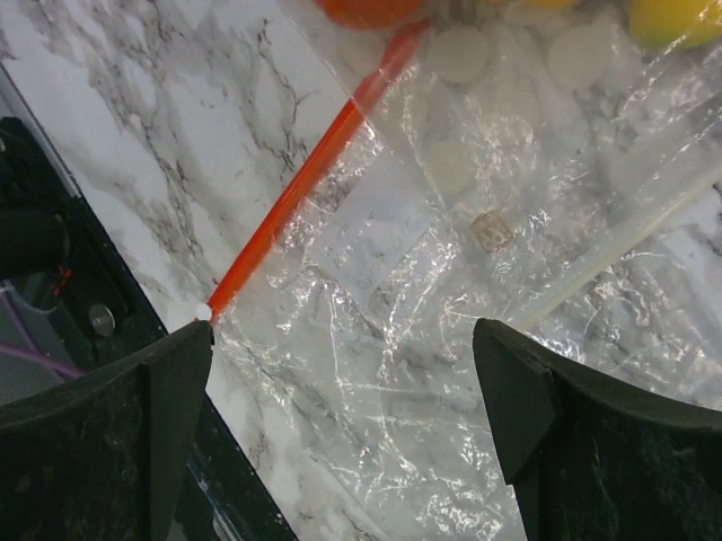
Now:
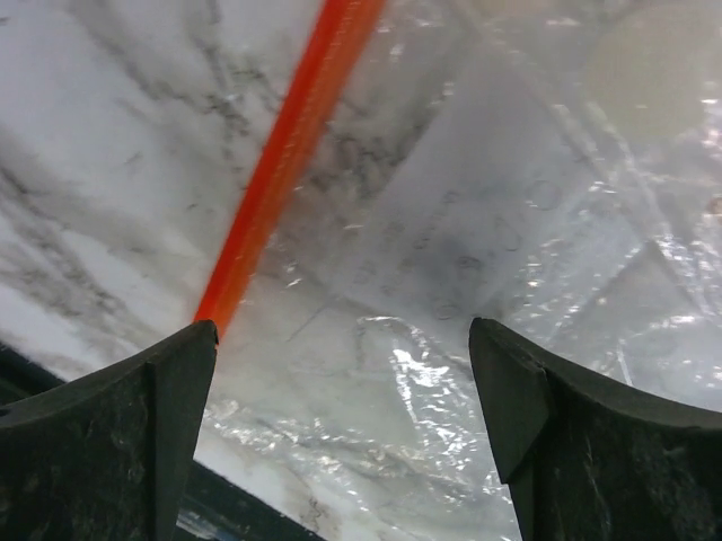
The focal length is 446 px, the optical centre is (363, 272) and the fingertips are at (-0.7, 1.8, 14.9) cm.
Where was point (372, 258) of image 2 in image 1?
[332, 244]
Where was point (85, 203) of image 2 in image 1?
[208, 189]
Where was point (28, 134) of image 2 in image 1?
[198, 152]
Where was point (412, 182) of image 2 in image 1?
[356, 205]
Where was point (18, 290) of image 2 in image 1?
[152, 231]
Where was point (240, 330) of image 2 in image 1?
[258, 278]
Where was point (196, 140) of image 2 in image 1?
[270, 169]
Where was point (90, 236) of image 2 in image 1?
[203, 207]
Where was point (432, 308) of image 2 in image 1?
[358, 280]
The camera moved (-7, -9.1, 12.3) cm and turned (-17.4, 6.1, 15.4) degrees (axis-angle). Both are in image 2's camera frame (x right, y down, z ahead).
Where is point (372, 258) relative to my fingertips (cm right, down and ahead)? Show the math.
In image 1: (332, 244)
Lens distortion: small
Corrected for the turn = (332, 244) rotated by (17.4, -6.1, -15.4) degrees = (254, 118)
Disparity in y = 118 - 258 = -140 px
Pixels from centre = 118 - 272 = -154 px
Depth = (focal length * move down - pixels from centre * move ahead) / disparity = (446 * (-9.1) - (-154) * 12.3) / (-140) = (-4058.6 - (-1894.2)) / (-140) = -2164.4 / (-140) = 15.5 cm
Right of the camera = (x - centre x) * depth / focal length = (372 - 363) * 15.5 / 446 = 0.3 cm
Down from the camera = (y - centre y) * depth / focal length = (258 - 272) * 15.5 / 446 = -0.5 cm
From the fingertips = (right, down, depth) - fingertips = (0.3, -0.5, 15.5) - (-0.7, 1.8, 14.9) = (1.0, -2.3, 0.6) cm
Between the fingers? no
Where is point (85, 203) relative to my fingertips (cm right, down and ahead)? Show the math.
In image 1: (208, 189)
Lens distortion: small
Corrected for the turn = (208, 189) rotated by (17.4, -6.1, -15.4) degrees = (95, 90)
Disparity in y = 90 - 203 = -113 px
Pixels from centre = 90 - 272 = -182 px
Depth = (focal length * move down - pixels from centre * move ahead) / disparity = (446 * (-9.1) - (-182) * 12.3) / (-113) = (-4058.6 - (-2238.6)) / (-113) = -1820 / (-113) = 16.1 cm
Right of the camera ≈ -10.2 cm
Down from the camera ≈ -2.5 cm
From the fingertips = (right, down, depth) - fingertips = (-10.2, -2.5, 16.1) - (-0.7, 1.8, 14.9) = (-9.5, -4.3, 1.2) cm
Between the fingers? no
